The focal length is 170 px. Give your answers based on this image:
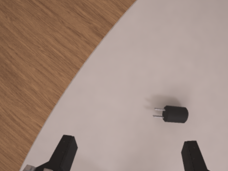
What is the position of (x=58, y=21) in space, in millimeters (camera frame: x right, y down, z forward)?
(-418, -458, 1143)

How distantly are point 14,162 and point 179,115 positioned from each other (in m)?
1.817

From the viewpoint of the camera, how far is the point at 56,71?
1221 millimetres

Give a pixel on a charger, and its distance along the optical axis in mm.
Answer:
[173, 114], 244 mm

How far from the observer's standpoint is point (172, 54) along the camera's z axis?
24.9 centimetres

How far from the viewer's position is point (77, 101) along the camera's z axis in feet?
0.886

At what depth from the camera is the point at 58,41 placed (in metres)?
1.174

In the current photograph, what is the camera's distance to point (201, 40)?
242mm

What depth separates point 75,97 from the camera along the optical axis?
0.882 feet

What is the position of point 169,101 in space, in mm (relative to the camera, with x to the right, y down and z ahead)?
(91, 27, 266)

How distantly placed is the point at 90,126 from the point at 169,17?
0.720ft

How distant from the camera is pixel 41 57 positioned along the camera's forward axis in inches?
47.31

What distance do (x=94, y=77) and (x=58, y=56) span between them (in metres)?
1.032

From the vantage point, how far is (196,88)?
0.260 m
